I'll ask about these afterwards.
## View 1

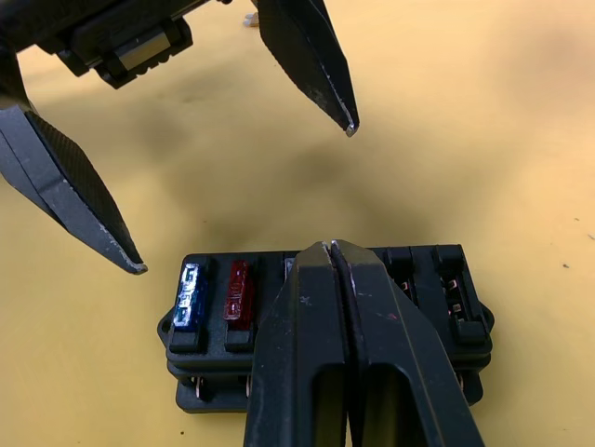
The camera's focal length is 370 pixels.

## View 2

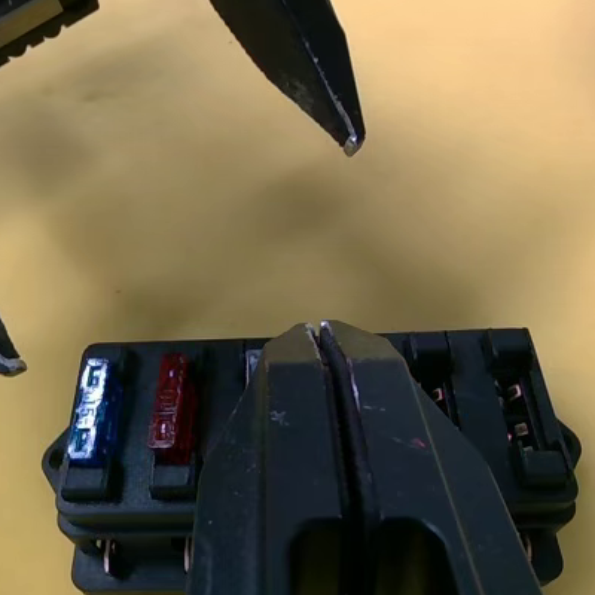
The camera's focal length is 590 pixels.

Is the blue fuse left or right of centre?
Left
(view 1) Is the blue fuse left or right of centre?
Left
